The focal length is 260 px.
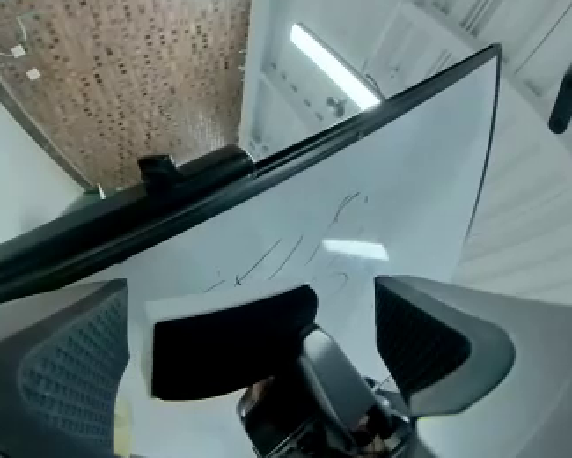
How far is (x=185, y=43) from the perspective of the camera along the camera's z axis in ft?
6.255

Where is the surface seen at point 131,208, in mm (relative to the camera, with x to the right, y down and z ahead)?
(-92, -8, 144)

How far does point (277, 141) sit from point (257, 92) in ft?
2.397

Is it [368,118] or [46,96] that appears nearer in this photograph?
[368,118]

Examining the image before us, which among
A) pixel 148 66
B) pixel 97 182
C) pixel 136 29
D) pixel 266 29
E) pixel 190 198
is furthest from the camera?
pixel 97 182

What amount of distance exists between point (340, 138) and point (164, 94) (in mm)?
2777

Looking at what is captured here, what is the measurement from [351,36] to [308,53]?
0.396 metres

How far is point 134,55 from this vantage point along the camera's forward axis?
171.9 cm

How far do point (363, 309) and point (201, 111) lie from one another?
3.105 metres

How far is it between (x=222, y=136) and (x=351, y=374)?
3.852 meters

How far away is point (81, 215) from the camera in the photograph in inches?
5.44

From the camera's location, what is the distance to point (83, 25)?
3.981ft

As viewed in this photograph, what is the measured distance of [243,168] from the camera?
0.173 m

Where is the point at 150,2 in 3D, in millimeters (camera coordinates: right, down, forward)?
(-1044, -1682, 1370)

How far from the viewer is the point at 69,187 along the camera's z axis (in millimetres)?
2513

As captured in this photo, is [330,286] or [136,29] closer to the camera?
[330,286]

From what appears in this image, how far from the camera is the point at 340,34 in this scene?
1818 millimetres

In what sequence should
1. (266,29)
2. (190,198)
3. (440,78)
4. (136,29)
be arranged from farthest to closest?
(266,29), (136,29), (440,78), (190,198)

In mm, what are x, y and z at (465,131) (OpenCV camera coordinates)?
(314, -148, 395)

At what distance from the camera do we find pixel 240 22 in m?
2.028

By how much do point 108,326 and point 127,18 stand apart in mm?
2347

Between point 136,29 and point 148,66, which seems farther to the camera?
point 148,66

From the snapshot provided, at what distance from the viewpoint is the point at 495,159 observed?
1553 millimetres
